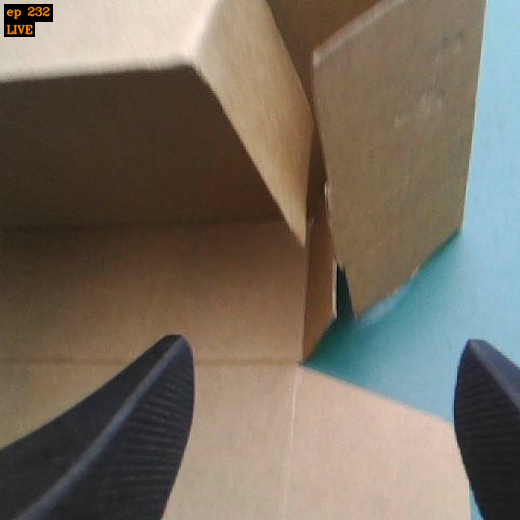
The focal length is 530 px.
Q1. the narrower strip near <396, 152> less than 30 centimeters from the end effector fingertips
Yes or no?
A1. Yes

